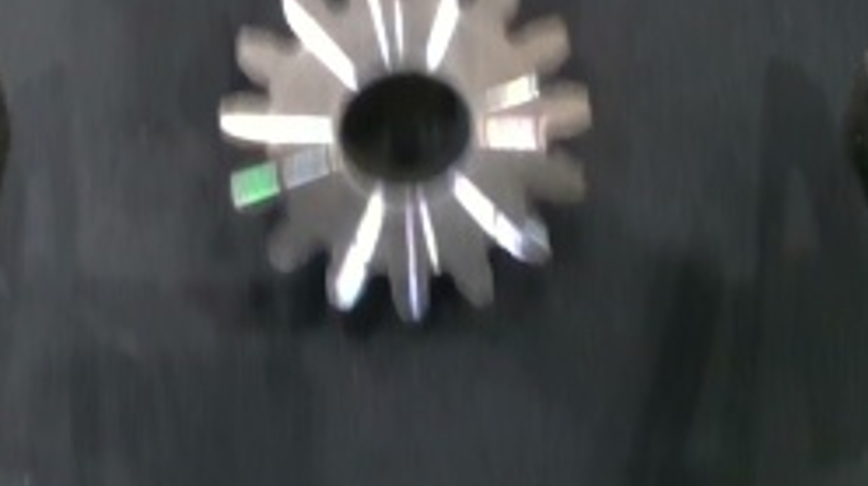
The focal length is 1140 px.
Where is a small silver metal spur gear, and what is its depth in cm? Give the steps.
Position in the image: (407, 117)
Opposite edges: (222, 129), (586, 129)
Span in the image = 586 - 222 = 364 px
Actual span ≈ 4.3 cm
Depth = focal length * actual span / span in the image = 1140 * 4.3 / 364 = 13.5 cm
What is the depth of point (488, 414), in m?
0.159
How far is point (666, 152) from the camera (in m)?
0.153
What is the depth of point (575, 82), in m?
0.152
